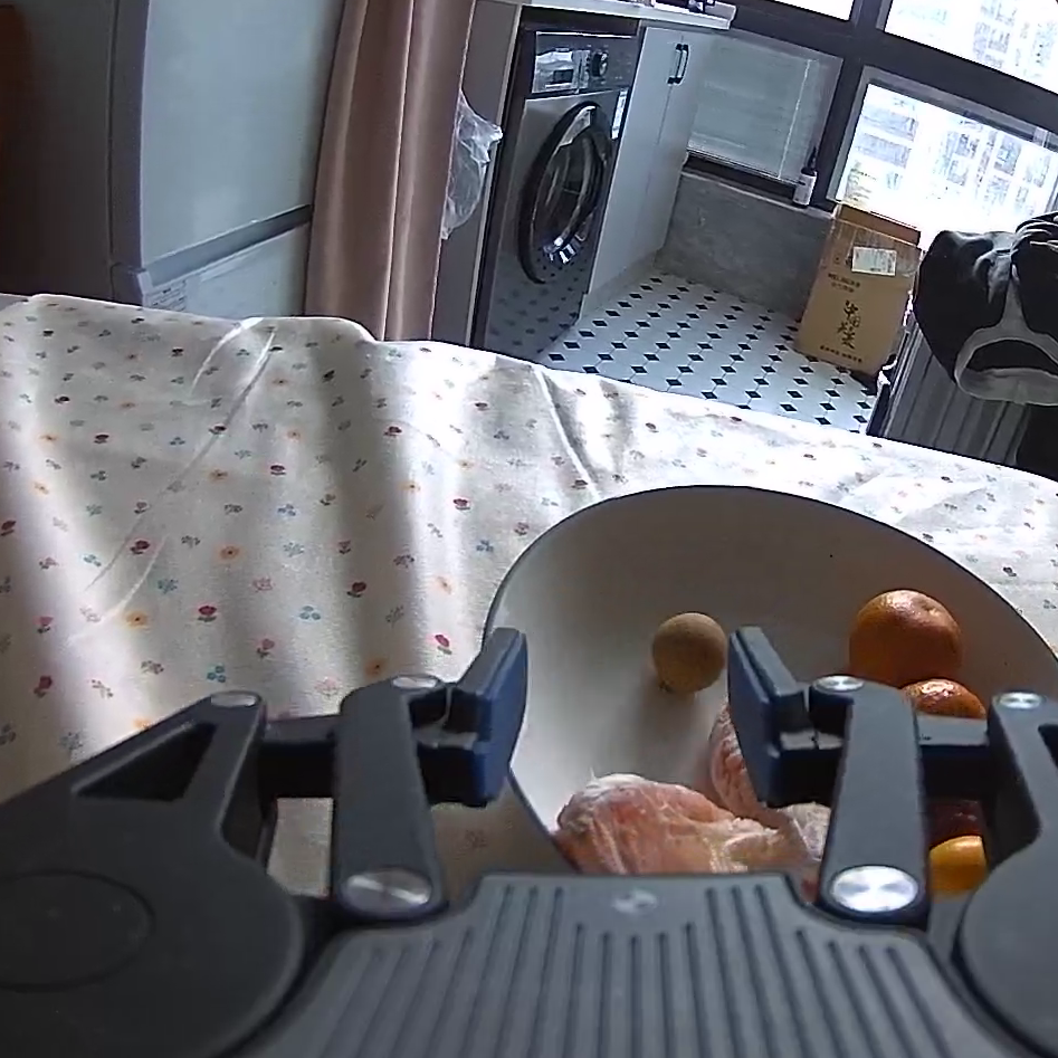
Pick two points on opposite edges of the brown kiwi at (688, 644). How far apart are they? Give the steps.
Actual size ≈ 2.9 cm
Opposite edges: (688, 612), (688, 696)
Size in the image = 696 - 612 = 84 px
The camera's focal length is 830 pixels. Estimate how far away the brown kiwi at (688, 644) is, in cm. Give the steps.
Depth = focal length * actual size / size in the image = 830 * 2.9 / 84 = 28.7 cm
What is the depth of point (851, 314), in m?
2.365
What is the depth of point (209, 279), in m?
0.925
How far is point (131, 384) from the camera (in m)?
0.362
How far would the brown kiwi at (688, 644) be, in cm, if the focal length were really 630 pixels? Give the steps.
Depth = focal length * actual size / size in the image = 630 * 2.9 / 84 = 21.8 cm
